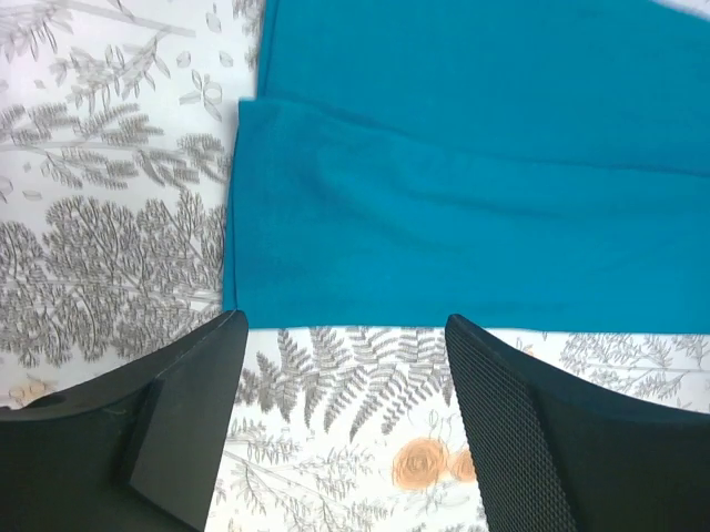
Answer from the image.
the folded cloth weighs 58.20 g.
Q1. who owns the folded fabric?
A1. i can't tell who owns it from the photo.

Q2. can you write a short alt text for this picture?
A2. a gripper reaches toward a folded teal cloth lying on a white surface with a leafy plant print.

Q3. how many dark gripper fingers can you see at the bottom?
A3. two fingers

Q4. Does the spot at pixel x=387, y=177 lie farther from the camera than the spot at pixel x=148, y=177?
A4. Yes

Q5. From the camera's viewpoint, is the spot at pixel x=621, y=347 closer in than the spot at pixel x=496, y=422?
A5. No

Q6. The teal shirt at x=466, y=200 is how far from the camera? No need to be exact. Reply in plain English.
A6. It's about 243 mm away.

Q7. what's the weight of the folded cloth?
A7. the folded cloth weighs 58.20 g.

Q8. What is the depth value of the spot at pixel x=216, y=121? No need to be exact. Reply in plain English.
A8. Approximately 200 mm.

